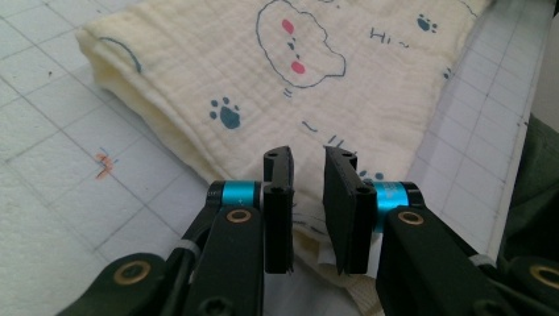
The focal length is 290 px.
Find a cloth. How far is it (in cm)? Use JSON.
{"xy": [249, 77], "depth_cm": 13.5}
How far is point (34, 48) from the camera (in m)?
0.13
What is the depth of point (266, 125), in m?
0.12
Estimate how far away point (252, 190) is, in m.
0.08
